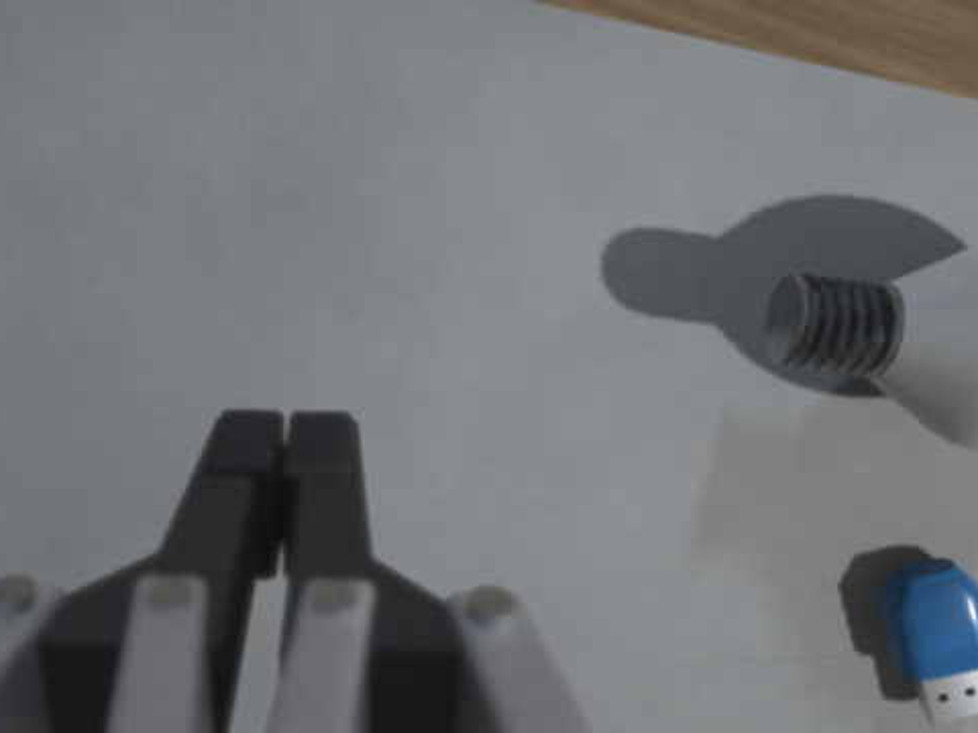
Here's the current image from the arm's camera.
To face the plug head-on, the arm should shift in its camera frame down.
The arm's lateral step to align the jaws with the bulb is 102 millimetres to the right.
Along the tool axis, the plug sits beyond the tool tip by 34 millimetres.
